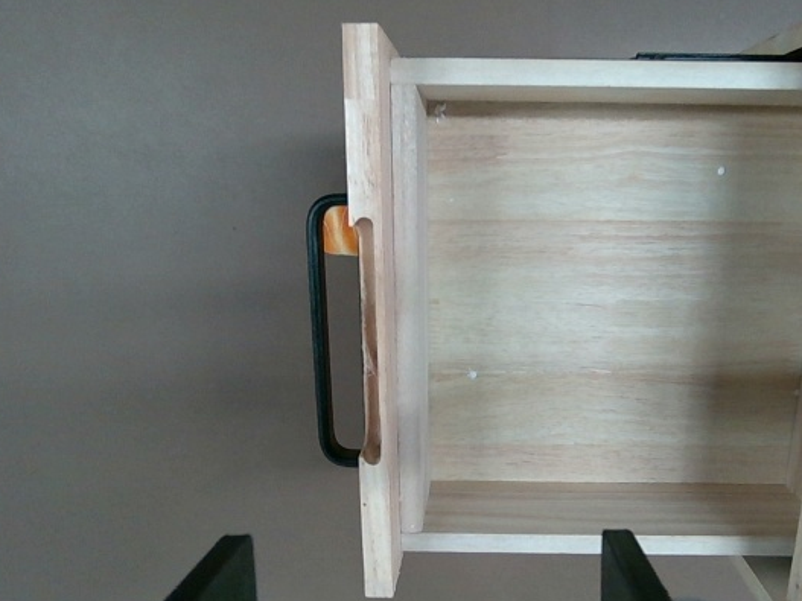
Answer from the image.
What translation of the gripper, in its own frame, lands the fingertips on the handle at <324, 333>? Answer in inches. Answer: left: 2.9 inches, up: 0.6 inches, forward: 7.7 inches
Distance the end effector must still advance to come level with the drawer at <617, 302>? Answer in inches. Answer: 9.5 inches
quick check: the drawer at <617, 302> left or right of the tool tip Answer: right
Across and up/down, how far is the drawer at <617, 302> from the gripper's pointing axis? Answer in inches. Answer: right: 4.4 inches, up: 1.1 inches
